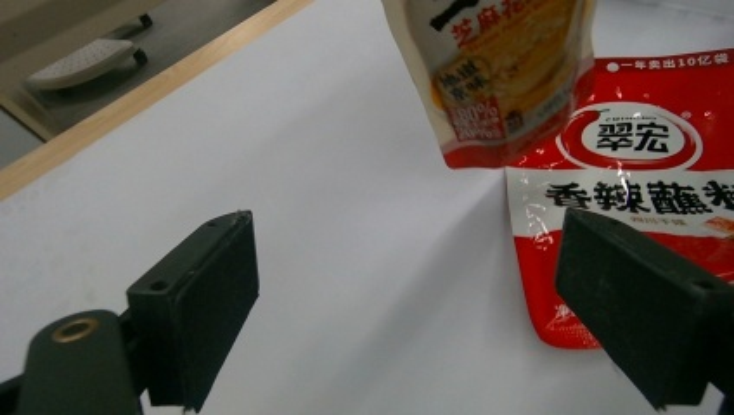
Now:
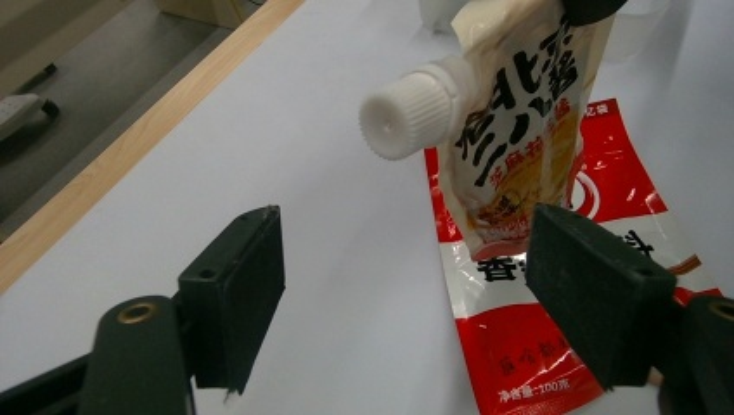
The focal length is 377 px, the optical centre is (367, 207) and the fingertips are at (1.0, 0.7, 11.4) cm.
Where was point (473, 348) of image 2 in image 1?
[530, 267]
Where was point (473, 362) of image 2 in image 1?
[528, 280]
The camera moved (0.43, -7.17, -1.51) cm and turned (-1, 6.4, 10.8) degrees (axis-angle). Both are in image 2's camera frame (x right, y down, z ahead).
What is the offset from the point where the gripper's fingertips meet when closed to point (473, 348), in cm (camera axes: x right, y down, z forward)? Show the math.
Match in image 1: (530, 267)
Lens distortion: small
With the camera's turn undone = (530, 267) rotated by (1, -6.4, -10.8) degrees = (489, 232)
Disparity in y = 232 - 348 = -116 px
Pixels from centre = 232 - 207 = 25 px
Depth = (focal length × move down - pixels from centre × move ahead) / disparity = (377 × (-7.17) - 25 × (-1.51)) / (-116) = (-2703.09 - (-37.75)) / (-116) = -2665.34 / (-116) = 23.0 cm
Right of the camera = (x - centre x) × depth / focal length = (473 - 367) × 23.0 / 377 = 6.5 cm
Down from the camera = (y - centre y) × depth / focal length = (348 - 207) × 23.0 / 377 = 8.6 cm
Offset = (right, down, depth) - fingertips = (6.5, 8.6, 23.0) - (1.0, 0.7, 11.4) = (5.5, 7.9, 11.6) cm
Is that point where the fingertips would close? no
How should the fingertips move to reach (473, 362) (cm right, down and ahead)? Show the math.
Match in image 1: (528, 280)
Lens distortion: small
With the camera's turn undone = (528, 280) rotated by (1, -6.4, -10.8) degrees = (490, 244)
Disparity in y = 244 - 362 = -118 px
Pixels from centre = 244 - 207 = 37 px
Depth = (focal length × move down - pixels from centre × move ahead) / disparity = (377 × (-7.17) - 37 × (-1.51)) / (-118) = (-2703.09 - (-55.87)) / (-118) = -2647.22 / (-118) = 22.4 cm
Right of the camera = (x - centre x) × depth / focal length = (473 - 367) × 22.4 / 377 = 6.3 cm
Down from the camera = (y - centre y) × depth / focal length = (362 - 207) × 22.4 / 377 = 9.2 cm
Offset = (right, down, depth) - fingertips = (6.3, 9.2, 22.4) - (1.0, 0.7, 11.4) = (5.3, 8.5, 11.0) cm
Is that point where the fingertips would close? no
